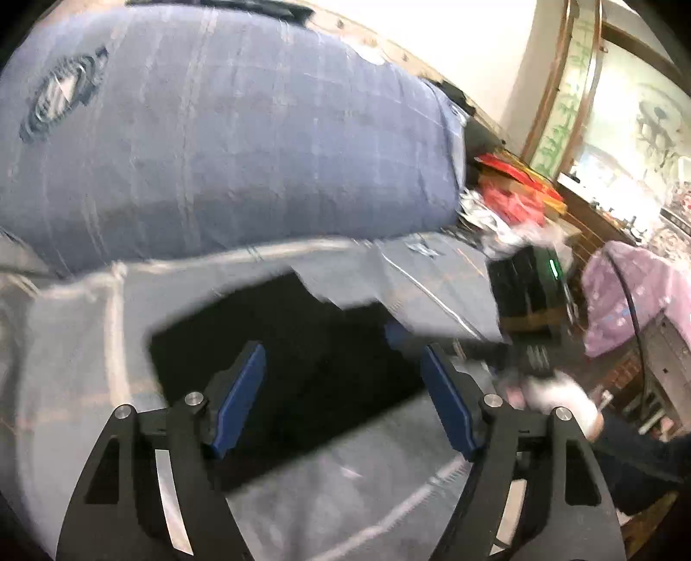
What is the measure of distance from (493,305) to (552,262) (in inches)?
13.00

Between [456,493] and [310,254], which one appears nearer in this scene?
[456,493]

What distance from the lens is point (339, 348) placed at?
0.29 m

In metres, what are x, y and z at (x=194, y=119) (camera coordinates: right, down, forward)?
(-0.222, -0.245, 0.297)

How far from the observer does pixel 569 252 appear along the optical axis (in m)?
0.69

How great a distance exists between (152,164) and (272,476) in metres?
0.41

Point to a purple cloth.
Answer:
(606, 302)

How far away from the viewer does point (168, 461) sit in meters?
0.14

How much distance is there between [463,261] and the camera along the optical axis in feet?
1.95

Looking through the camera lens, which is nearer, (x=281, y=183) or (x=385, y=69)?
(x=281, y=183)

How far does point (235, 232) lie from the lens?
0.42 meters

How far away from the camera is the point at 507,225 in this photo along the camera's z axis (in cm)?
74.8

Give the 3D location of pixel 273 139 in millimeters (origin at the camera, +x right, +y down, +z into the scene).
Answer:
(-116, -242, 390)

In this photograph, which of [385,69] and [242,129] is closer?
[242,129]

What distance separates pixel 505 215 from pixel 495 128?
880 mm

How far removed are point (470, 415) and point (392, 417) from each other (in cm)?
19.7

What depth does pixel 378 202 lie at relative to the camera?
0.58m

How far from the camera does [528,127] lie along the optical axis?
3.742ft
